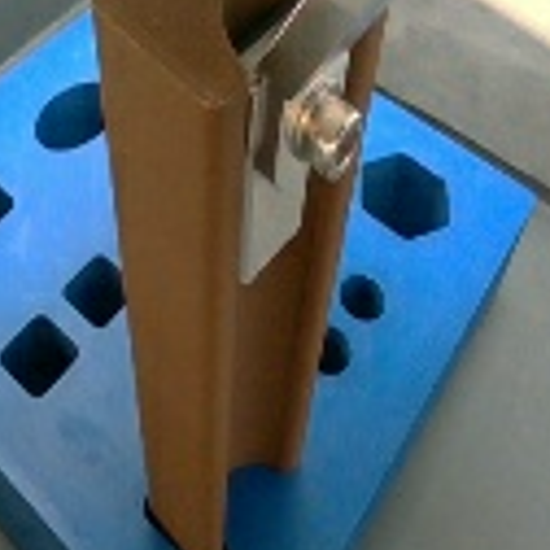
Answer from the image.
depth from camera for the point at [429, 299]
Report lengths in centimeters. Approx. 28.7 cm.
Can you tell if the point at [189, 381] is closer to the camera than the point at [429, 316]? Yep.
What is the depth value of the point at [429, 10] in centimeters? Approx. 42.3 cm.
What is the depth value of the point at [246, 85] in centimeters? Approx. 11.2 cm.
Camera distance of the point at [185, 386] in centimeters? Approx. 16.1 cm.
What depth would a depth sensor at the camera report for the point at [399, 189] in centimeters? Approx. 34.3 cm.
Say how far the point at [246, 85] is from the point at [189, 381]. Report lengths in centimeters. Approx. 6.4 cm.
